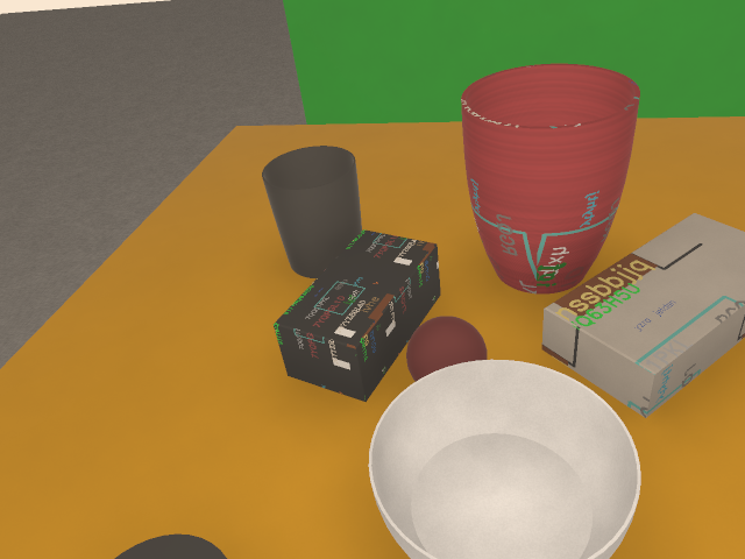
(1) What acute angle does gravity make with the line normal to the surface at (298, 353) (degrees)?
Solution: 90
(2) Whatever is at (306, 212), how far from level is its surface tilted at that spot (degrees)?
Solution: 87
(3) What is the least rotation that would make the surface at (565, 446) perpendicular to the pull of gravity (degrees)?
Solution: 52
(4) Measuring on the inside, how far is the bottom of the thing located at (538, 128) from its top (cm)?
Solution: 10.7
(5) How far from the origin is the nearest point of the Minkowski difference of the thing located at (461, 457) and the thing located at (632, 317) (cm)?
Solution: 3.6
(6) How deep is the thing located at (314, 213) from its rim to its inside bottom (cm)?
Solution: 6.1
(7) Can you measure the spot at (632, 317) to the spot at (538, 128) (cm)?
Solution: 10.1
